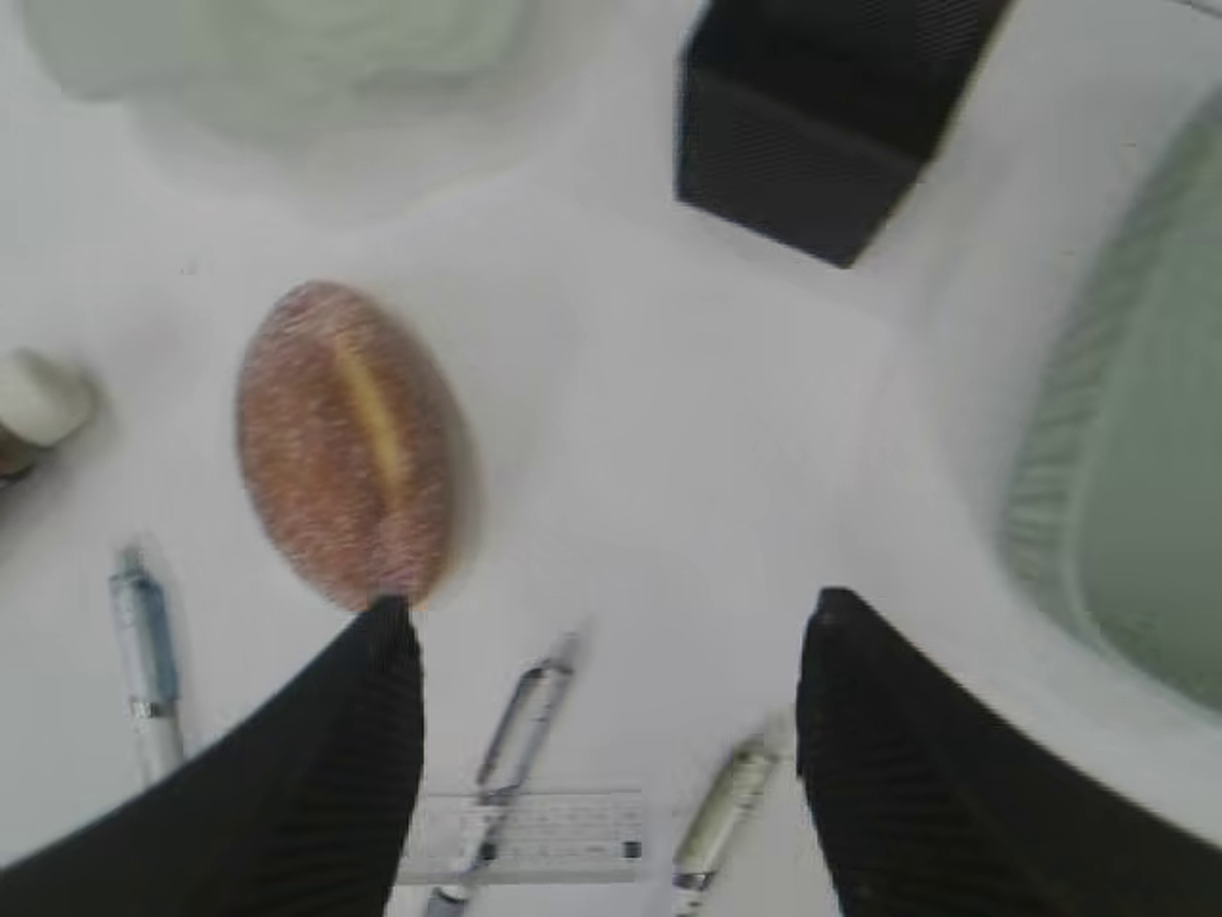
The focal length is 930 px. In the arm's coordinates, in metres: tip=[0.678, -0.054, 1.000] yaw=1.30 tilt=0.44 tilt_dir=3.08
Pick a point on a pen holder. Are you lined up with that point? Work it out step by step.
Pen holder: pixel (816, 104)
Where the gripper would land: (652, 491)
Error right in the image: about 0.046 m
Error up in the image: about 0.105 m
Image right, in the arm's axes = (cos(yaw), sin(yaw)) = (cos(1.30), sin(1.30)) = (0.267, 0.964)
Image up, in the arm's axes = (-sin(yaw), cos(yaw)) = (-0.964, 0.267)
Move = error right * image right + error up * image up = 0.046 * (0.267, 0.964) + 0.105 * (-0.964, 0.267) = (-0.089, 0.072) m
Target = tip + move = (0.678, -0.054) + (-0.089, 0.072) = (0.589, 0.018) m
Distance to move = sqrt((-0.089)^2 + 0.072^2) = 0.114 m
Lined up (within 0.02 m)? 0.114 >= 0.02, so no
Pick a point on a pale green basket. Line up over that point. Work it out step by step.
Pale green basket: pixel (1114, 514)
Where the gripper would land: (652, 491)
Error right in the image: about 0.159 m
Error up in the image: about -0.008 m
Image right, in the arm's axes = (cos(yaw), sin(yaw)) = (cos(1.30), sin(1.30)) = (0.267, 0.964)
Image up, in the arm's axes = (-sin(yaw), cos(yaw)) = (-0.964, 0.267)
Move = error right * image right + error up * image up = 0.159 * (0.267, 0.964) + (-0.008) * (-0.964, 0.267) = (0.050, 0.151) m
Target = tip + move = (0.678, -0.054) + (0.050, 0.151) = (0.728, 0.097) m
Distance to move = sqrt(0.050^2 + 0.151^2) = 0.159 m
Lined up before moving (within 0.02 m)? 0.159 >= 0.02, so no
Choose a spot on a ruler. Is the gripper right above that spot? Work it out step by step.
Ruler: pixel (566, 839)
Where the gripper would land: (652, 491)
Error right in the image: about -0.031 m
Error up in the image: about -0.121 m
Image right, in the arm's axes = (cos(yaw), sin(yaw)) = (cos(1.30), sin(1.30)) = (0.267, 0.964)
Image up, in the arm's axes = (-sin(yaw), cos(yaw)) = (-0.964, 0.267)
Move = error right * image right + error up * image up = -0.031 * (0.267, 0.964) + (-0.121) * (-0.964, 0.267) = (0.108, -0.062) m
Target = tip + move = (0.678, -0.054) + (0.108, -0.062) = (0.786, -0.116) m
Distance to move = sqrt(0.108^2 + (-0.062)^2) = 0.125 m
Lined up (within 0.02 m)? 0.125 >= 0.02, so no
